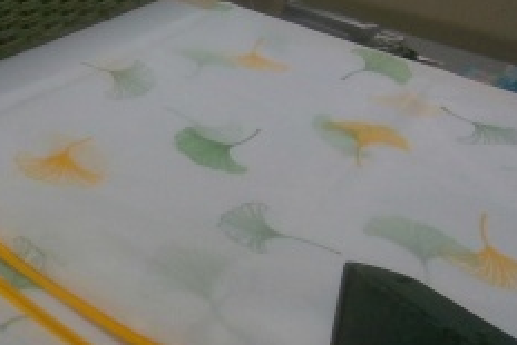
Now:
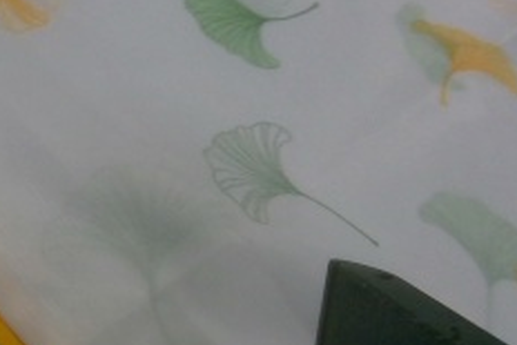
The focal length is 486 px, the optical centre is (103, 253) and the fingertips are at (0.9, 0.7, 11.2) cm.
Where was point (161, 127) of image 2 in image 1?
[187, 217]
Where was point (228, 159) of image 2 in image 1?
[233, 226]
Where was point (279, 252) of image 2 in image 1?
[281, 269]
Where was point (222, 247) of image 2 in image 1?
[245, 272]
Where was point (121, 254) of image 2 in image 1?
[187, 287]
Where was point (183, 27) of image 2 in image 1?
[182, 162]
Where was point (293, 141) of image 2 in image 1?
[269, 209]
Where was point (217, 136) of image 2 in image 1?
[222, 216]
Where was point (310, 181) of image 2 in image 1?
[287, 227]
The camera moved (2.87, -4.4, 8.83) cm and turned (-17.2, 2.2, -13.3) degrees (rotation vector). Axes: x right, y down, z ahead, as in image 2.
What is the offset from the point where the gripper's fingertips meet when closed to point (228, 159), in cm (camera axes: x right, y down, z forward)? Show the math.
Same point in image 1: (233, 226)
Lens distortion: small
Corrected for the turn = (233, 226) rotated by (17.2, -2.2, 13.3) degrees = (240, 106)
Disparity in y = 106 - 159 = -53 px
Pixels from centre = 106 - 253 = -147 px
Depth = (focal length × move down - pixels from centre × move ahead) / disparity = (486 × (-4.4) - (-147) × 8.83) / (-53) = (-2138.4 - (-1298.01)) / (-53) = -840.39 / (-53) = 15.9 cm
Right of the camera = (x - centre x) × depth / focal length = (228 - 103) × 15.9 / 486 = 4.1 cm
Down from the camera = (y - centre y) × depth / focal length = (159 - 253) × 15.9 / 486 = -3.1 cm
Offset = (right, down, depth) - fingertips = (4.1, -3.1, 15.9) - (0.9, 0.7, 11.2) = (3.2, -3.8, 4.7) cm
Would the fingertips close on that exact spot? no
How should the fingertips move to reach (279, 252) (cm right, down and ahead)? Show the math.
Same point in image 1: (281, 269)
Lens distortion: small
Corrected for the turn = (281, 269) rotated by (17.2, -2.2, 13.3) degrees = (273, 162)
Disparity in y = 162 - 252 = -90 px
Pixels from centre = 162 - 253 = -91 px
Depth = (focal length × move down - pixels from centre × move ahead) / disparity = (486 × (-4.4) - (-91) × 8.83) / (-90) = (-2138.4 - (-803.53)) / (-90) = -1334.87 / (-90) = 14.8 cm
Right of the camera = (x - centre x) × depth / focal length = (279 - 103) × 14.8 / 486 = 5.4 cm
Down from the camera = (y - centre y) × depth / focal length = (252 - 253) × 14.8 / 486 = 0.0 cm
Offset = (right, down, depth) - fingertips = (5.4, 0.0, 14.8) - (0.9, 0.7, 11.2) = (4.5, -0.7, 3.6) cm
Would the fingertips close on that exact spot? no
